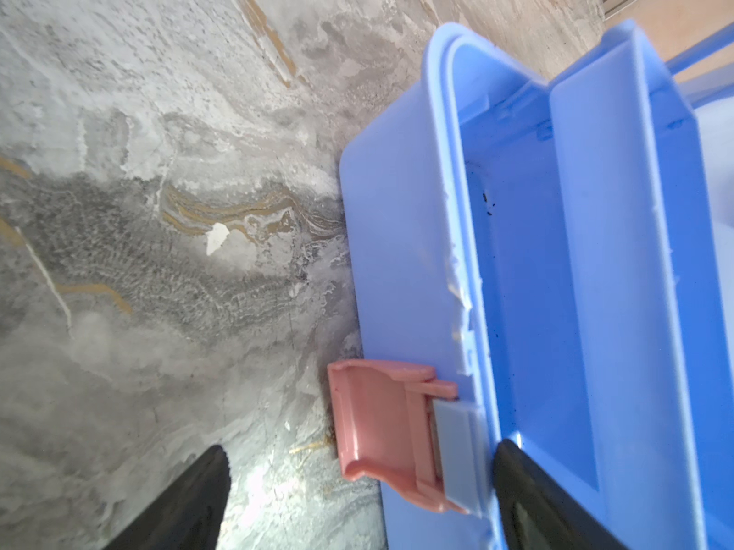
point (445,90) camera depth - 4.0 in
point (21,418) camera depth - 3.4 in
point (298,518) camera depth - 5.1 in
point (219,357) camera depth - 4.7 in
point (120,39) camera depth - 4.3 in
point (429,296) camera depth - 4.4 in
